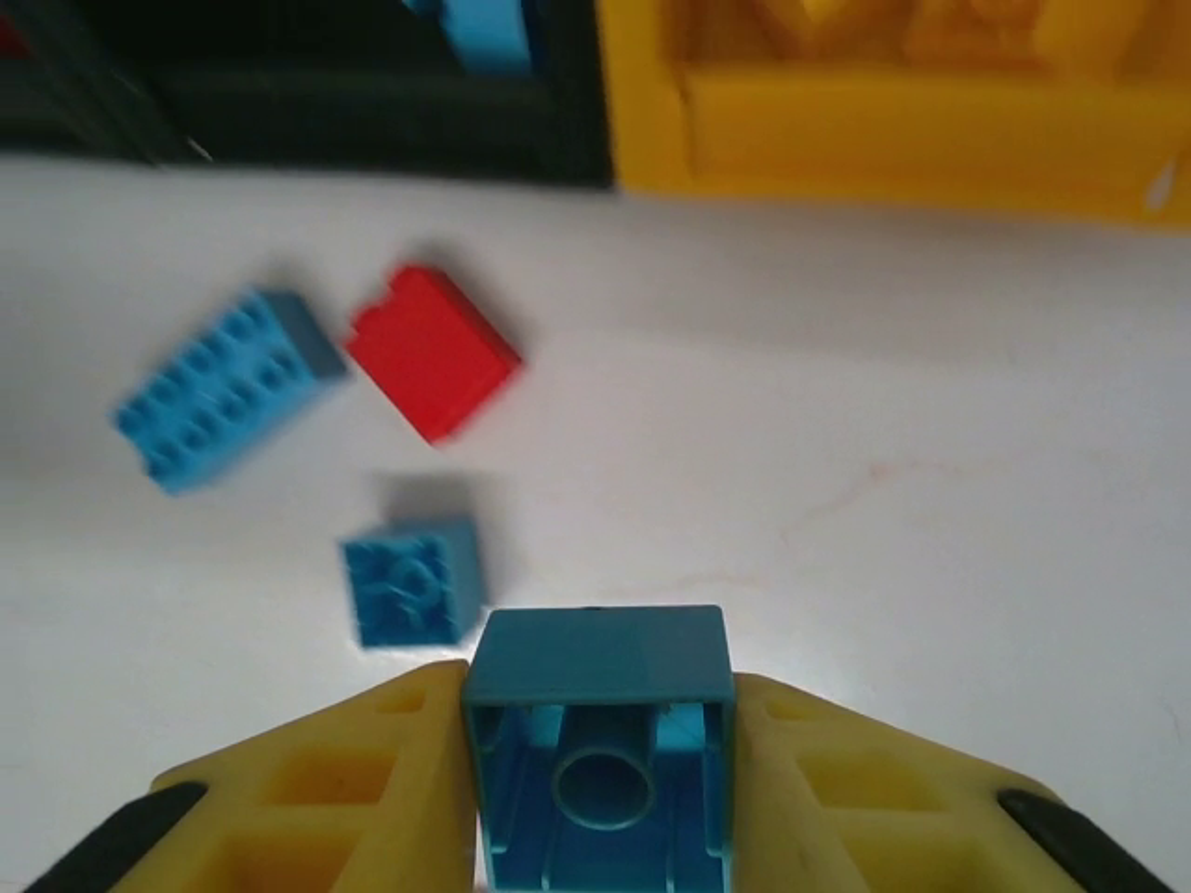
Determine the physical width of the long blue brick seen at (227, 387). Answer in a sentence.

The true width of the long blue brick seen at (227, 387) is 1.3 inches.

Say the depth of the yellow bin. Tell me briefly.

The depth at the yellow bin is 5.5 inches.

Estimate the distance that separates the square blue brick seen at (596, 655) and the long blue brick seen at (227, 387). Answer in a sentence.

The long blue brick seen at (227, 387) lies at a distance from the square blue brick seen at (596, 655) of about 6.4 inches.

closer one? the red brick seen at (432, 350) / the square blue brick seen at (596, 655)
Answer in a sentence.

In this photo, of the red brick seen at (432, 350) and the square blue brick seen at (596, 655), the one closer to the camera is the square blue brick.

Estimate the distance that separates the yellow bin seen at (894, 149) and the small blue brick seen at (412, 583). Answer in a sentence.

Taking depth into account, the yellow bin and the small blue brick seen at (412, 583) are 6.3 inches apart.

